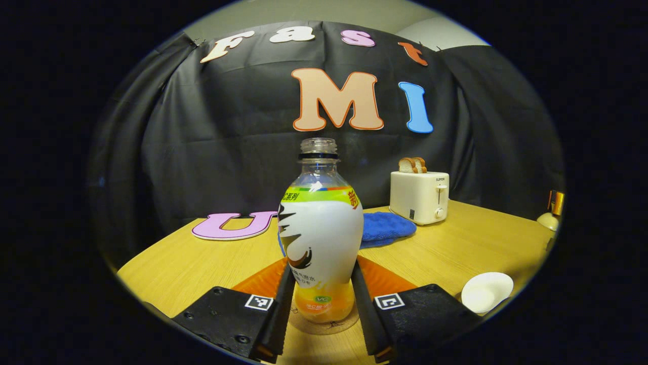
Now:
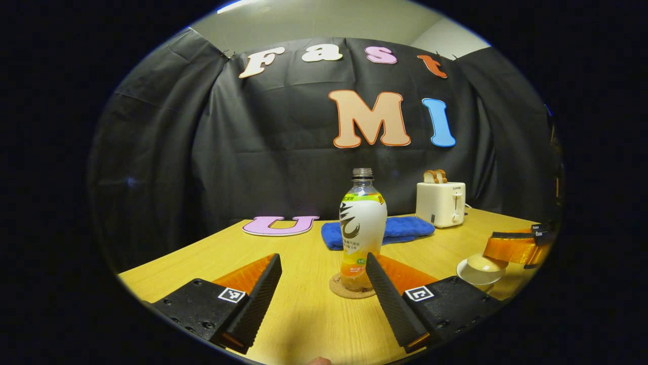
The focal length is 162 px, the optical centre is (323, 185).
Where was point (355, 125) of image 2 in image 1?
[320, 106]
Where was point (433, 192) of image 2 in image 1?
[411, 183]
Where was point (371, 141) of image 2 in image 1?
[338, 123]
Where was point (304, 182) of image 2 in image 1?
[259, 172]
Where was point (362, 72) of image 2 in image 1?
[334, 52]
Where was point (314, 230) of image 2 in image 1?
[271, 230]
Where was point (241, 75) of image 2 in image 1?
[202, 60]
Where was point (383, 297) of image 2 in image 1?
on the gripper
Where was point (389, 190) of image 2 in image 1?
[357, 181]
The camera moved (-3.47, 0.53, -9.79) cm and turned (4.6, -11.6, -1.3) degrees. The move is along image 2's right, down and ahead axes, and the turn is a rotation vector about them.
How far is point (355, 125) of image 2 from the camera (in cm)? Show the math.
Same point in image 1: (320, 106)
Lens distortion: too large to triangulate
Depth by eye ≈ 68.8 cm
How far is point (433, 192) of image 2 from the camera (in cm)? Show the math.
Same point in image 1: (411, 183)
Lens distortion: too large to triangulate
Depth by eye ≈ 46.5 cm
